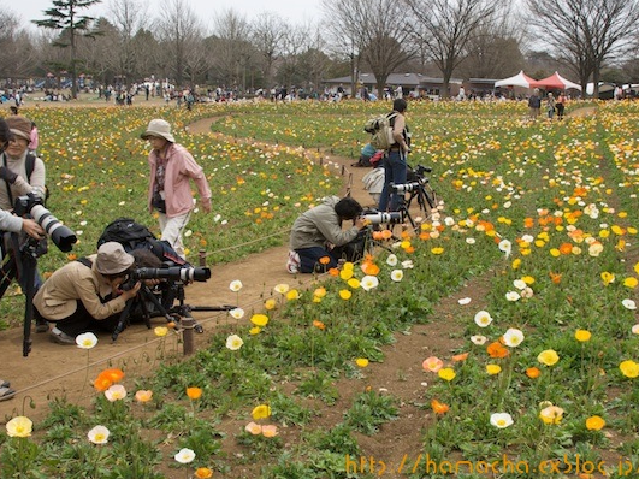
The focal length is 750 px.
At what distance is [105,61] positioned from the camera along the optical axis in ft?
232

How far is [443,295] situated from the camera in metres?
7.12

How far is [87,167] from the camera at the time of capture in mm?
17789

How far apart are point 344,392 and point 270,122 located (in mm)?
25880

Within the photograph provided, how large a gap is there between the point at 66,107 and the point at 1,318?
34477 millimetres

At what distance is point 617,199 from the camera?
11.5m

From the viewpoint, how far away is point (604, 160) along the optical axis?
16.1 m

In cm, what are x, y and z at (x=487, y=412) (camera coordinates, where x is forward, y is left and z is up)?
(450, -102, -105)

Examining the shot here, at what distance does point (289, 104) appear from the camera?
42031 millimetres

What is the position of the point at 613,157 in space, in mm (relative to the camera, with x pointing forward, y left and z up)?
(15570, -6178, 1737)

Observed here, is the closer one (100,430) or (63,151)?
(100,430)

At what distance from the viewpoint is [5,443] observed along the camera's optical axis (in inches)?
173

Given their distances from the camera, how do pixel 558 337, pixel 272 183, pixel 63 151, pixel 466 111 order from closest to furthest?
1. pixel 558 337
2. pixel 272 183
3. pixel 63 151
4. pixel 466 111

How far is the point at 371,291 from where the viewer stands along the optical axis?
6811 mm

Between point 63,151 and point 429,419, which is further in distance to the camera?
point 63,151

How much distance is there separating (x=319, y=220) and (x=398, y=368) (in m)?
2.83

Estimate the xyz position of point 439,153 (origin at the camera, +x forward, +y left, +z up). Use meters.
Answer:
(16.93, -2.72, 1.95)

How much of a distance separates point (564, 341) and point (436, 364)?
1.68 metres

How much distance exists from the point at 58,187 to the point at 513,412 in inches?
496

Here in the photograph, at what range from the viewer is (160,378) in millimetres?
5240

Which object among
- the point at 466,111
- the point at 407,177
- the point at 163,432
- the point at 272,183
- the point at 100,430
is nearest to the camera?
the point at 100,430

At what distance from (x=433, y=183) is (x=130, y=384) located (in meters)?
9.64
